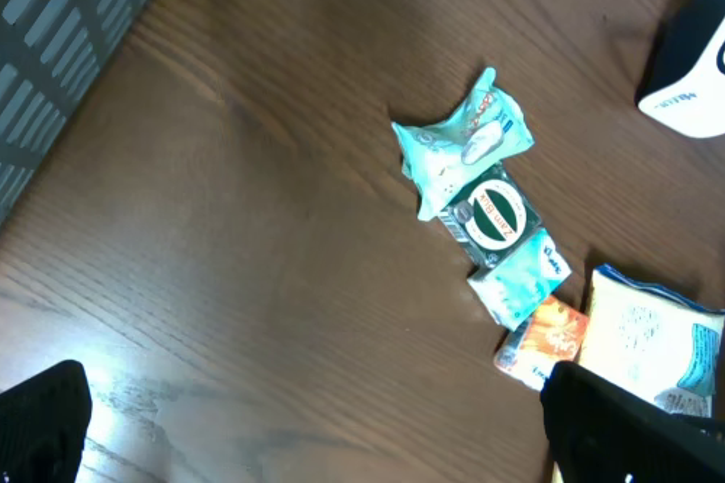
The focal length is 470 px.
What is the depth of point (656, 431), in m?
0.065
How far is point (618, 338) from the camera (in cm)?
39.6
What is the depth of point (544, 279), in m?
0.379
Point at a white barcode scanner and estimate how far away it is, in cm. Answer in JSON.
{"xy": [706, 90], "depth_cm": 38.9}
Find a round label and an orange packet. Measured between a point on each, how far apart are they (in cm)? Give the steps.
Round label: pixel (500, 216), depth: about 37.6 cm
Orange packet: pixel (545, 340), depth: about 38.2 cm
Difference in the image plane: about 10.8 cm
Depth difference = 38.2 - 37.6 = 0.6 cm
Distance = sqrt(difference in the image plane^2 + depth difference^2) = sqrt(10.8^2 + 0.6^2) = 10.8 cm
